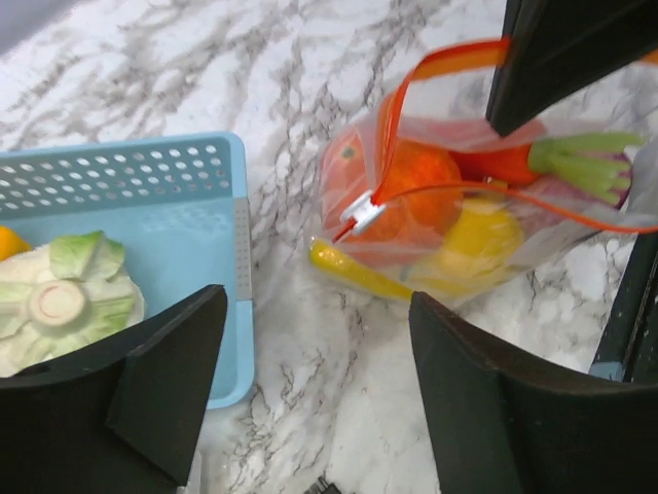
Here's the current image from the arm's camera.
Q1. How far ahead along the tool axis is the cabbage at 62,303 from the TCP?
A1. Approximately 6.1 centimeters

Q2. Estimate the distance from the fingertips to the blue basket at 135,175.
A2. Approximately 27.1 centimeters

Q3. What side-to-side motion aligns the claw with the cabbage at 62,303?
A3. 17.1 centimeters left

